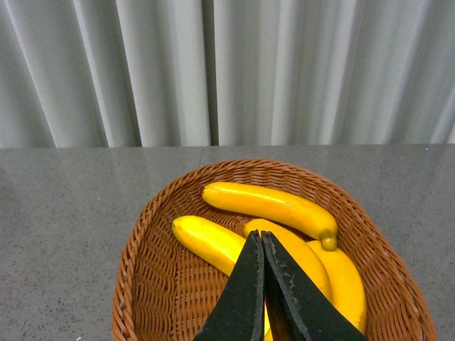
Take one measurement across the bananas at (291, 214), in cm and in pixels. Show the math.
Physical size ~ 17.4 cm
Edge pixels: (210, 183), (337, 232)
Size in pixels = sqrt((337 - 210)**2 + (232 - 183)**2) = 136 px
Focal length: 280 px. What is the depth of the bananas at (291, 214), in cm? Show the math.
Depth = focal length * physical size / size in pixels = 280 * 17.4 / 136 = 35.8 cm
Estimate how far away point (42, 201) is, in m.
0.457
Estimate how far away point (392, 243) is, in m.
0.369
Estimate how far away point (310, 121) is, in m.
0.638
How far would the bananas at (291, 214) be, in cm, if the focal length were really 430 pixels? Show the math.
Depth = focal length * physical size / size in pixels = 430 * 17.4 / 136 = 55.0 cm
